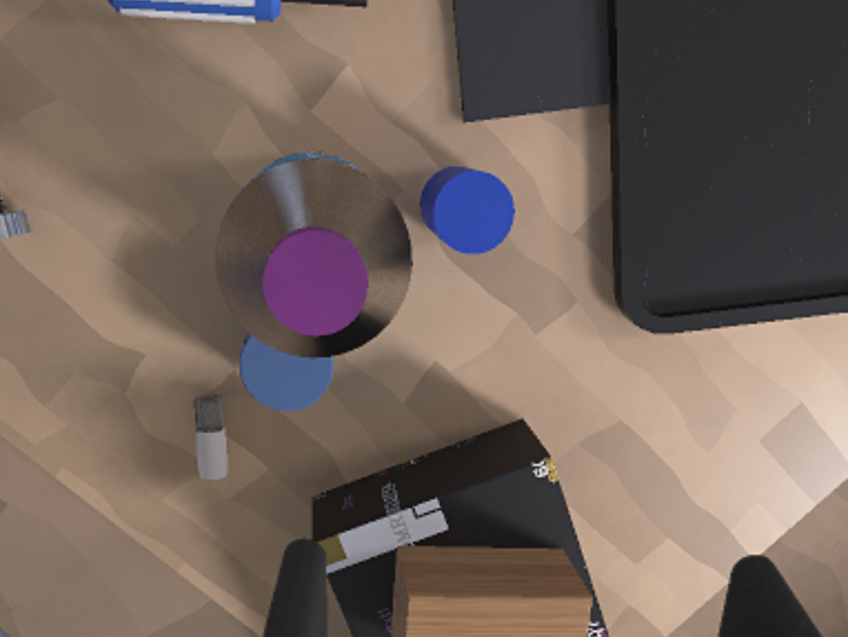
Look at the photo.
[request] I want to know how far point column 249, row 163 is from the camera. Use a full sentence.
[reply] Relative to the camera, point column 249, row 163 sits at a depth of 391mm.
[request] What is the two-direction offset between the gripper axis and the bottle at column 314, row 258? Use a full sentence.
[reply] Centering the claw on the bottle at column 314, row 258 means moving it 42mm left and 6mm up.
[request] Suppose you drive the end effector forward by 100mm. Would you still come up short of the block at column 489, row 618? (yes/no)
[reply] Yes.
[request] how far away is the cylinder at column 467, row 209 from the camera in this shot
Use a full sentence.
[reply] The cylinder at column 467, row 209 appears at a camera distance of 359mm.
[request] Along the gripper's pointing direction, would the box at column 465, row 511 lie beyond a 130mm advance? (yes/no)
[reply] Yes.
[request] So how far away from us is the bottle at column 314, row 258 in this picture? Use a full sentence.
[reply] In camera coordinates, the bottle at column 314, row 258 has a depth of 258mm.
